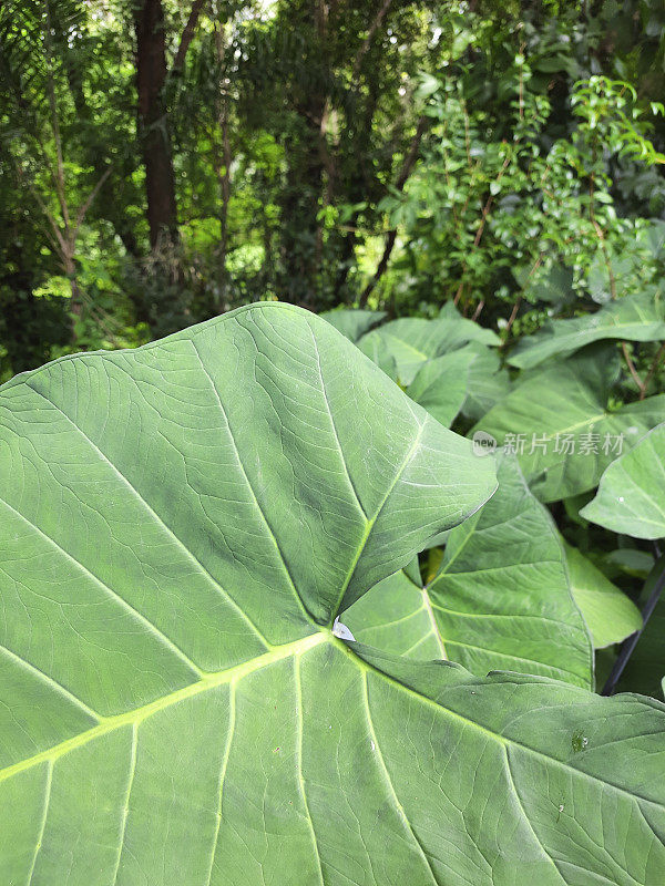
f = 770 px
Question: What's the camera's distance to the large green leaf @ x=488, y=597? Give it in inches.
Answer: roughly 40.2in

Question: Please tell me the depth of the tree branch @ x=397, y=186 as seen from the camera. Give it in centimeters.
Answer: roughly 317.0cm

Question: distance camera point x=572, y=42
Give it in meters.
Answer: roughly 2.367m

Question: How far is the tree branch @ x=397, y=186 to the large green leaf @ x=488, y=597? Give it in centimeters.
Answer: roughly 249.6cm

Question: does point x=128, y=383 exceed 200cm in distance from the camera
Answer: nope

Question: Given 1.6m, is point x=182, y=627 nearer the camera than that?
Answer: yep

